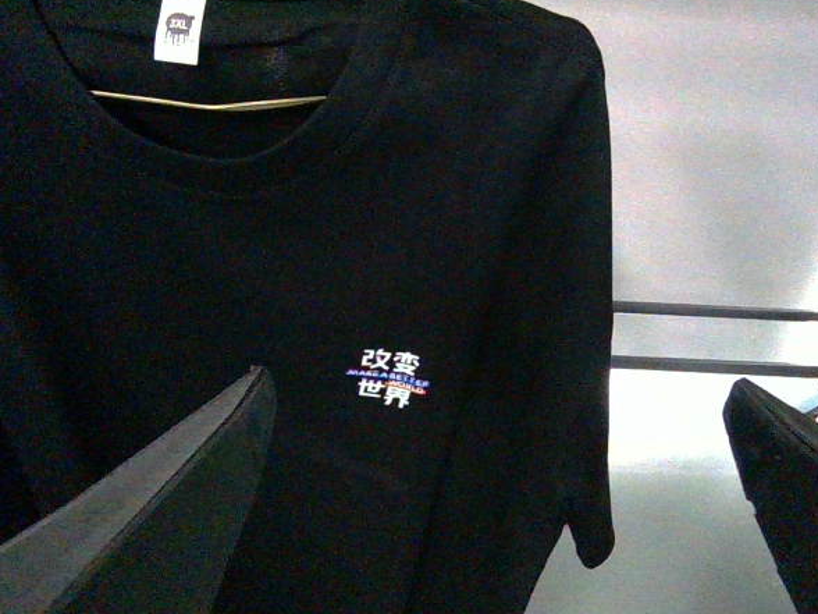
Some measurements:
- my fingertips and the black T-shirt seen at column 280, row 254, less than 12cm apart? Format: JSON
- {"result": false}
